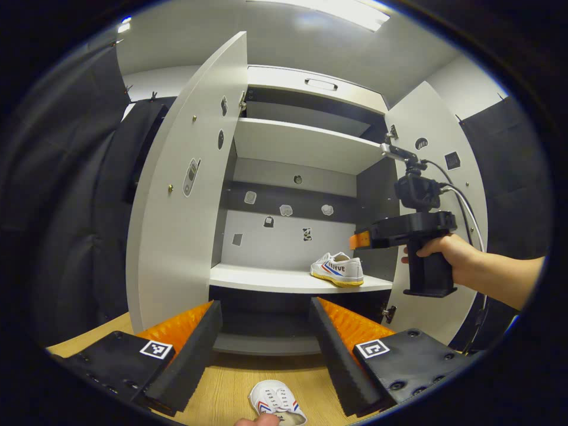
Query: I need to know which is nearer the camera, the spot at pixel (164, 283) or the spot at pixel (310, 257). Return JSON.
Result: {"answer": "spot at pixel (164, 283)"}
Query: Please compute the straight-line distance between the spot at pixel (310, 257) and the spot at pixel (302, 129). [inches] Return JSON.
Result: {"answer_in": 19.0}
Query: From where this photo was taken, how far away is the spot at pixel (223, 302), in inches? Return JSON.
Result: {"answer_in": 23.0}
